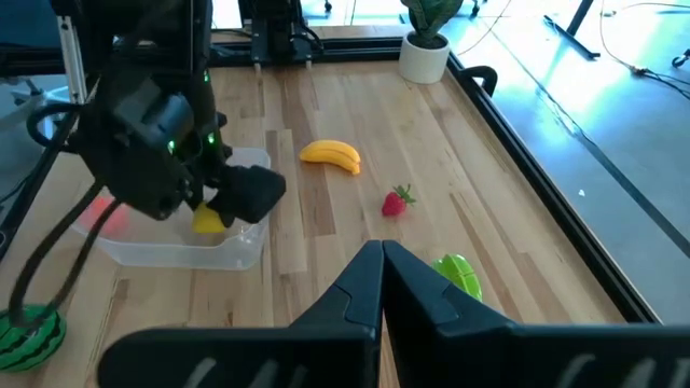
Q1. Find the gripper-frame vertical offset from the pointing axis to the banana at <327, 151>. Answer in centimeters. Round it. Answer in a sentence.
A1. For the arm to point straight at the banana at <327, 151>, its up/down shift in the gripper frame is 7 centimeters down.

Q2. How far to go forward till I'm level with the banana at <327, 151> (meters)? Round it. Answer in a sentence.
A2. The along-axis distance from the fingertips to the banana at <327, 151> works out to 0.43 meters.

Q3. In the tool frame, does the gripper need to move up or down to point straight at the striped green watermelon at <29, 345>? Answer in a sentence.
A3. In gripper coordinates, the vertical direction toward the striped green watermelon at <29, 345> is down.

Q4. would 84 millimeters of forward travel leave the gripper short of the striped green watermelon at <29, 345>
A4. yes

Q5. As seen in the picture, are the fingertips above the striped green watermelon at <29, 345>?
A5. Yes.

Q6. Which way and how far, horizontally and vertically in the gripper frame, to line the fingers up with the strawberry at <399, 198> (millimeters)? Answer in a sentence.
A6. The sideways and vertical offset from the gripper's axis to the strawberry at <399, 198> is 58 millimeters right and 119 millimeters down.

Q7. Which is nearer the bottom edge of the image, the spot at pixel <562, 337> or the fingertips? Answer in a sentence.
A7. The spot at pixel <562, 337> is nearer the bottom of the image than the fingertips.

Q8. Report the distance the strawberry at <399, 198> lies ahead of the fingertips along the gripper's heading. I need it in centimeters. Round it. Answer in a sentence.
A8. Along the tool axis, the strawberry at <399, 198> sits beyond the tool tip by 36 centimeters.

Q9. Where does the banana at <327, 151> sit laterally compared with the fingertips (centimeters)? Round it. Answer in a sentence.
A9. Measured left/right from the fingertips, the banana at <327, 151> sits 5 centimeters left.

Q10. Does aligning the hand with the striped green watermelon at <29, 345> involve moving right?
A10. no

